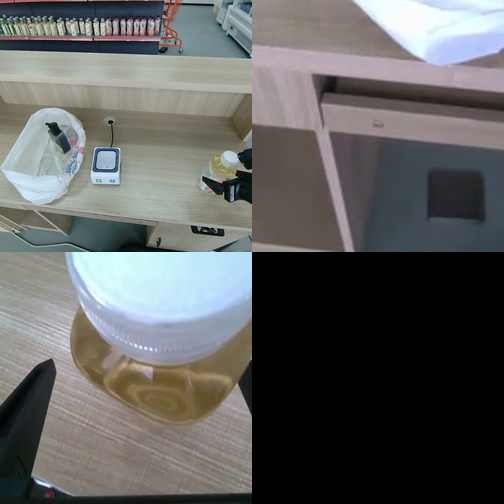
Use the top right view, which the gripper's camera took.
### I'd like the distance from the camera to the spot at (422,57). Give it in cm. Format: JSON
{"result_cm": 42.4}

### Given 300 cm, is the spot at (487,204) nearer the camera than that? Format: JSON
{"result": true}

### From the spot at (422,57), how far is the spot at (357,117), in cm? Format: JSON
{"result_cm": 13.6}

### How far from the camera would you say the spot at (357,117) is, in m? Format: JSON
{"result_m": 0.541}

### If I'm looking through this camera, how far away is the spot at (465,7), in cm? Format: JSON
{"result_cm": 40.8}

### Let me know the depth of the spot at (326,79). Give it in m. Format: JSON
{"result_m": 0.529}

